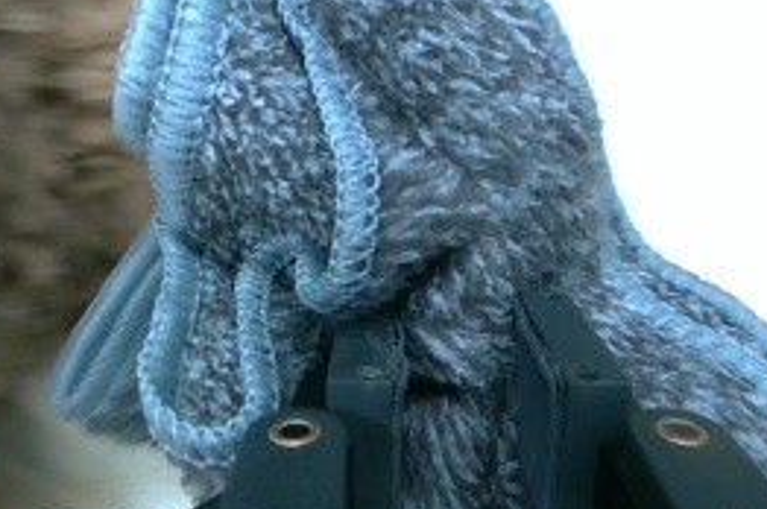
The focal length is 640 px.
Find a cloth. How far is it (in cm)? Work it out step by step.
Location: (358, 109)
Edge pixels: (165, 450), (599, 130)
Apparent size = √((599 − 165)² + (450 − 130)²) = 539 px
True size ≈ 7.9 cm
Depth = focal length × true size / apparent size = 640 × 7.9 / 539 = 9.4 cm
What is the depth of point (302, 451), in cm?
6.4
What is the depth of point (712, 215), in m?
0.154
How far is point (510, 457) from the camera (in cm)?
8.8
